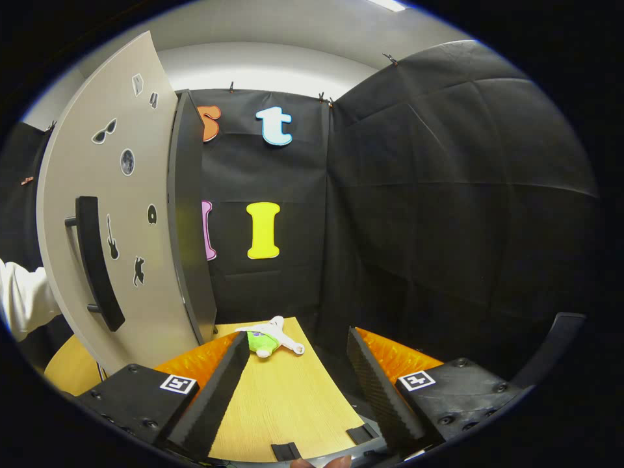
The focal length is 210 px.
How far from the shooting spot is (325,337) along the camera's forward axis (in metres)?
1.077

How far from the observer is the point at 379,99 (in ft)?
1.975

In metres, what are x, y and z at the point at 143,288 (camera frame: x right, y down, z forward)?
(-0.256, 0.094, 0.233)

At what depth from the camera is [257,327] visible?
0.631 meters

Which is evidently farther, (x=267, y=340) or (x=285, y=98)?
(x=285, y=98)

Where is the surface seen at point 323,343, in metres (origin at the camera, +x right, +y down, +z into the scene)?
(0.082, 0.743, 1.093)

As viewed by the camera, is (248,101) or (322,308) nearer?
(248,101)

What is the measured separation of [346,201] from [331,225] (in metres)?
0.169

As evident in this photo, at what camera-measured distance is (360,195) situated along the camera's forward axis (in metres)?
0.814

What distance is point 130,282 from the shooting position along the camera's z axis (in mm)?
198

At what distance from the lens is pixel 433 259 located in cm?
51.9

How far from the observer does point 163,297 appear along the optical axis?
295mm

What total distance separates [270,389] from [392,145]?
0.937m

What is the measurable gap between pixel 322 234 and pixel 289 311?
0.504 meters

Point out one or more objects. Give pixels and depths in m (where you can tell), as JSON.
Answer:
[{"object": "wooden table", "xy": [280, 403]}, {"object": "white sleeve", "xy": [19, 294]}, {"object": "cabinet door", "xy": [136, 214], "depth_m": 0.233}]

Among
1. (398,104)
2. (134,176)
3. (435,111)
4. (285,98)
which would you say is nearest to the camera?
(134,176)

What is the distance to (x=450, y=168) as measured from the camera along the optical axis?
1.412ft

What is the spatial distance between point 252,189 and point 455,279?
34.06 inches
